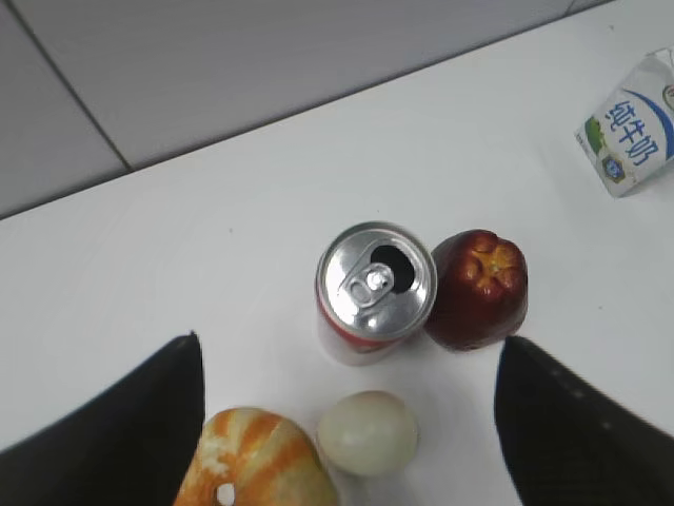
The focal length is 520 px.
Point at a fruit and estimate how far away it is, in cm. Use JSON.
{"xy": [480, 303], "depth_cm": 28.7}
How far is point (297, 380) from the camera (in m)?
0.35
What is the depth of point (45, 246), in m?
0.37
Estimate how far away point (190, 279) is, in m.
0.36
